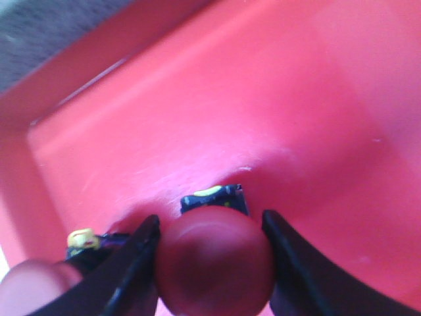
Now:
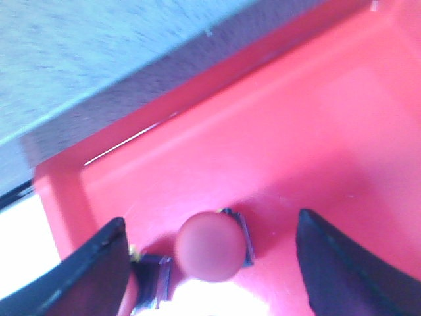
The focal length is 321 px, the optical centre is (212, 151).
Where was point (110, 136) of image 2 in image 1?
[49, 82]
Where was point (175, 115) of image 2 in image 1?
[138, 48]
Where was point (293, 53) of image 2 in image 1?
out of view
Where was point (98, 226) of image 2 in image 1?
[55, 201]
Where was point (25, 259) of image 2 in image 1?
out of view
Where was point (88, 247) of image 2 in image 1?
on the gripper
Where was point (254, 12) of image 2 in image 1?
out of view
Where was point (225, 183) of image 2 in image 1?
[211, 136]
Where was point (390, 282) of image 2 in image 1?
on the gripper
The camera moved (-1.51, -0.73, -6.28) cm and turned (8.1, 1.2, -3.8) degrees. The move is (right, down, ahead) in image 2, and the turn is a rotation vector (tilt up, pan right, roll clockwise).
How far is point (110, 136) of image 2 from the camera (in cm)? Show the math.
Same point in image 1: (49, 82)
Lens distortion: small
With the camera's turn undone = (49, 82) rotated by (-8.1, -1.2, 3.8) degrees = (48, 117)
Disparity in x = 48 - 110 = -62 px
Pixels from centre = 48 - 212 = -164 px
Depth = (focal length * move right - pixels from centre * move ahead) / disparity = (321 * (-1.51) - (-164) * (-6.28)) / (-62) = (-484.71 - 1029.92) / (-62) = -1514.63 / (-62) = 24.4 cm
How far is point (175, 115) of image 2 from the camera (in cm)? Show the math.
Same point in image 1: (138, 48)
Lens distortion: small
With the camera's turn undone = (138, 48) rotated by (-8.1, -1.2, 3.8) degrees = (139, 91)
Disparity in x = 139 - 175 = -36 px
Pixels from centre = 139 - 212 = -73 px
Depth = (focal length * move right - pixels from centre * move ahead) / disparity = (321 * (-1.51) - (-73) * (-6.28)) / (-36) = (-484.71 - 458.44) / (-36) = -943.15 / (-36) = 26.2 cm
